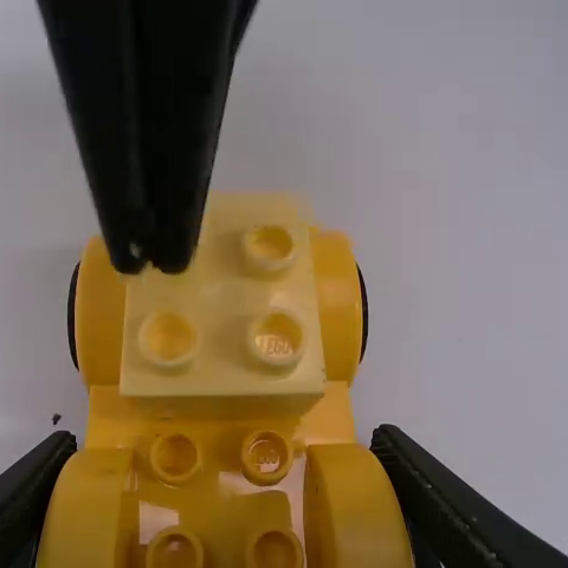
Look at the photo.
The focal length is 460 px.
Operator: What distance lies between the pale yellow block located at [223, 343] and the tips of the gripper? (Unit: meters) Digits only.
Robot: 0.033
